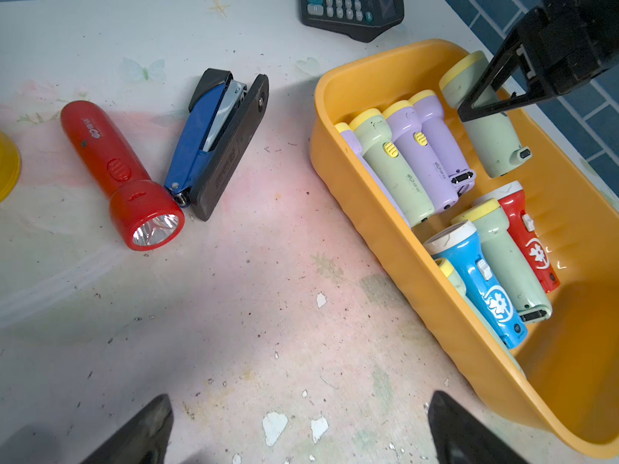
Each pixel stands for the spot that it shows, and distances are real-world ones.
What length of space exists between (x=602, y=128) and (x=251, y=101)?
62.2 centimetres

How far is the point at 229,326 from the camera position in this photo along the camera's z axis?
0.206m

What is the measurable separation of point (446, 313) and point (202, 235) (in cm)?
21.7

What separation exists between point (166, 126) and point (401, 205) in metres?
0.244

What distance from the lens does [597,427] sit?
0.193 meters

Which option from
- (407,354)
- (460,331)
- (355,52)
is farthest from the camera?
(355,52)

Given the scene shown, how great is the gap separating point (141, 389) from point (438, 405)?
19.0cm

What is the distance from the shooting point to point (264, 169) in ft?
0.897

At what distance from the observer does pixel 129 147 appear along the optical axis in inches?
8.28

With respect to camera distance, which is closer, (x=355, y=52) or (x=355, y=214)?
(x=355, y=214)

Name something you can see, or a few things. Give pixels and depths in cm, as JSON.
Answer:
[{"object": "yellow storage box", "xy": [399, 257], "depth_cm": 23.4}, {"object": "blue-and-black stapler", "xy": [214, 141], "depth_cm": 23.9}, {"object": "pale green flashlight", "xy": [494, 141], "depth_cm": 29.0}]

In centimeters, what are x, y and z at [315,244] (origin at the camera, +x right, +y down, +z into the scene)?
(0.5, 1.3, 25.7)

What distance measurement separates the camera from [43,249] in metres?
0.190

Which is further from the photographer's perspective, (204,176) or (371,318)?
(371,318)

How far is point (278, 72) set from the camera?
336 mm

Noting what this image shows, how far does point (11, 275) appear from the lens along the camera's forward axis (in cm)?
17.8

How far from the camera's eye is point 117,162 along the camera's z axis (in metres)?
0.193

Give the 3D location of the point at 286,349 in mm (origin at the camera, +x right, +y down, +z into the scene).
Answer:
(-20, 92, 211)
